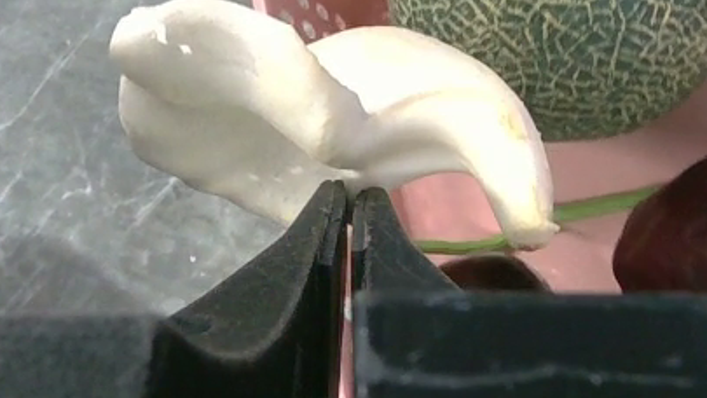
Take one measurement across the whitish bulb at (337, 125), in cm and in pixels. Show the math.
Physical span ≈ 8.8 cm
Endpoints: (120, 90), (547, 159)
Span in pixels = √((547 - 120)² + (159 - 90)²) = 433 px
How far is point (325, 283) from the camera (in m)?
0.092
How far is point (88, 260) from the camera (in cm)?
39.8
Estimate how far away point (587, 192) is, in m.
0.280
